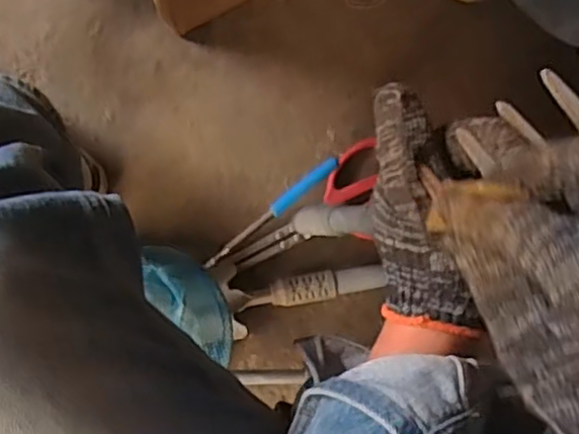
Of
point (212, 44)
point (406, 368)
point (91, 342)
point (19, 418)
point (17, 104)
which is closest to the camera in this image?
point (19, 418)

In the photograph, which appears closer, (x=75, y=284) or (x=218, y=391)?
(x=75, y=284)

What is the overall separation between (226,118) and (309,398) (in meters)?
0.437

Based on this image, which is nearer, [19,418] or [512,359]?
[19,418]

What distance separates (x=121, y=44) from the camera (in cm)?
71.6

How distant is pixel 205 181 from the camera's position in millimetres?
714

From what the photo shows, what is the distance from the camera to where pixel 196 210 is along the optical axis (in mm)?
708

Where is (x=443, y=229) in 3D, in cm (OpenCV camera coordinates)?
(6.6, 0.6, 30.2)

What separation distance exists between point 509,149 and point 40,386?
23.0 centimetres

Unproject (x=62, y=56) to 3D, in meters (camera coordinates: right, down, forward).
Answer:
(-0.246, -0.172, 0.711)

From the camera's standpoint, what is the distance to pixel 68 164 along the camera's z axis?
0.601 meters

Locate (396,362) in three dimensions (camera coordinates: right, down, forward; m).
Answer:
(0.050, 0.071, 0.327)

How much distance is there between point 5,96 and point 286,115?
29.3 cm

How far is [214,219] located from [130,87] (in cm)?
16.9

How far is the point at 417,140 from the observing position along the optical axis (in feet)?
1.047

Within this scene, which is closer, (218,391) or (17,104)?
(218,391)

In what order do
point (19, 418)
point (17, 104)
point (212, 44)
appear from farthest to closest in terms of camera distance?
1. point (212, 44)
2. point (17, 104)
3. point (19, 418)

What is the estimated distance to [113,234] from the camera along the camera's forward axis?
32.5 cm

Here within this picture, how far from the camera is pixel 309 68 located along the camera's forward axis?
729 millimetres

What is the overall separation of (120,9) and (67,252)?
49.0 centimetres

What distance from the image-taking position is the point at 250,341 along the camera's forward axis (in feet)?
2.370

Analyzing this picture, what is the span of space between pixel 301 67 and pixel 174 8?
146 mm

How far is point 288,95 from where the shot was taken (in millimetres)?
728
